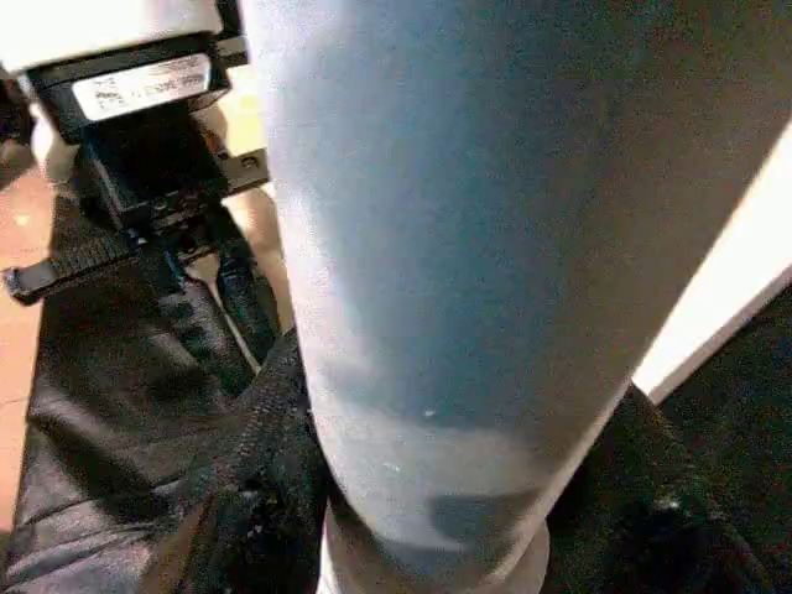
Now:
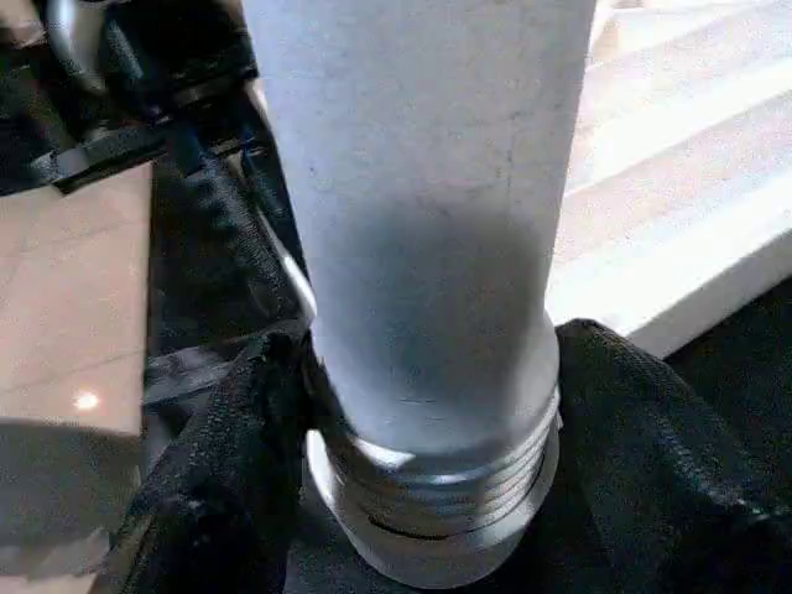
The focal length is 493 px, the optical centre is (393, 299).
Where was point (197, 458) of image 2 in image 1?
on the gripper
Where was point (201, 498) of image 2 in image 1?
on the gripper
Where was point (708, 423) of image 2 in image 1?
on the gripper
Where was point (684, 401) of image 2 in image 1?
on the gripper
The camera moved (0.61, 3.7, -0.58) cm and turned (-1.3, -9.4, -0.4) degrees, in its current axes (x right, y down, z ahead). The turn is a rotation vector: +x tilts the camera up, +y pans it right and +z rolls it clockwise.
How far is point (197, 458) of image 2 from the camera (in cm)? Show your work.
In image 1: it moves with the camera, so can't triangulate
Estimated depth ≈ 5.8 cm
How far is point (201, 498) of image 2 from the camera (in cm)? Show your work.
In image 1: it moves with the camera, so can't triangulate
Estimated depth ≈ 5.4 cm
